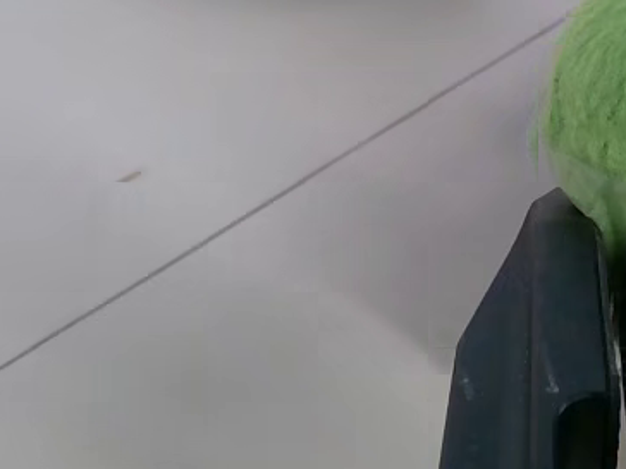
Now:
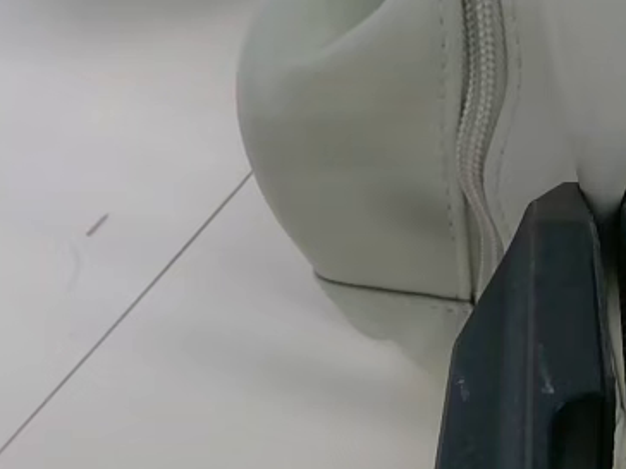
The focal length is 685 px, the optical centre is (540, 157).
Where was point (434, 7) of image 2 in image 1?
moved
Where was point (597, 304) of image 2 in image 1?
on the gripper
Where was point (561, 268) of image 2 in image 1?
on the gripper
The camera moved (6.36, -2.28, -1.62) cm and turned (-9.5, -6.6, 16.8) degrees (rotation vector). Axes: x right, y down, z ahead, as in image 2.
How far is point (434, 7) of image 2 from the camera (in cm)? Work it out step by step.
In image 1: it moved, so can't triangulate
Estimated depth ≈ 10.5 cm
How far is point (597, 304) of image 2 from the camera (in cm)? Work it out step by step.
In image 1: it moves with the camera, so can't triangulate
Estimated depth ≈ 6.8 cm
